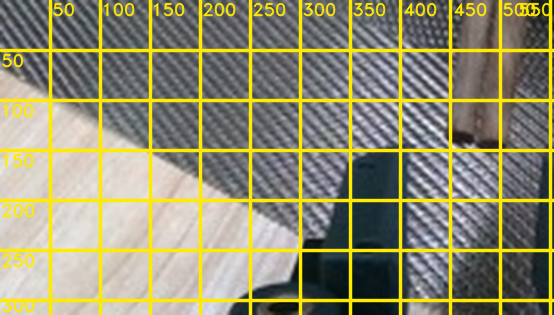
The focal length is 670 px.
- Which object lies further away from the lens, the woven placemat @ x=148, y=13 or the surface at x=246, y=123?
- The woven placemat @ x=148, y=13 is the more distant one.
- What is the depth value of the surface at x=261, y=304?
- Roughly 73 millimetres.
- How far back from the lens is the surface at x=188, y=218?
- It's about 145 millimetres away.
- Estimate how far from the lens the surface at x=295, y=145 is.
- It's about 145 millimetres away.
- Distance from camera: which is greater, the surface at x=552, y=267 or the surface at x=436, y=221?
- The surface at x=436, y=221, it's more distant.
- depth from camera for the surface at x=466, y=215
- Its depth is about 126 millimetres.
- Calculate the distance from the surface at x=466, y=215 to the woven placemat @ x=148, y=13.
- ~96 millimetres
